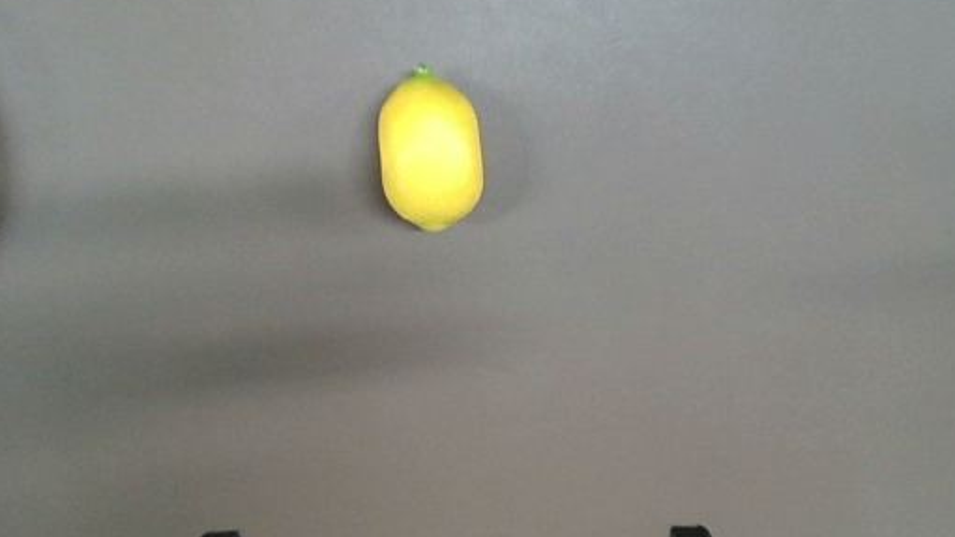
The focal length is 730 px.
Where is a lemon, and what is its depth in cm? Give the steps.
Position in the image: (429, 139)
Edges: (422, 66), (438, 229)
Apparent size = √((438 - 422)² + (229 - 66)²) = 164 px
Real size ≈ 9.5 cm
Depth = focal length · real size / apparent size = 730 · 9.5 / 164 = 42.3 cm
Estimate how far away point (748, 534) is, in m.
0.542
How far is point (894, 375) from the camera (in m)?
0.522
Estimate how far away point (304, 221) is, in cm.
44.8
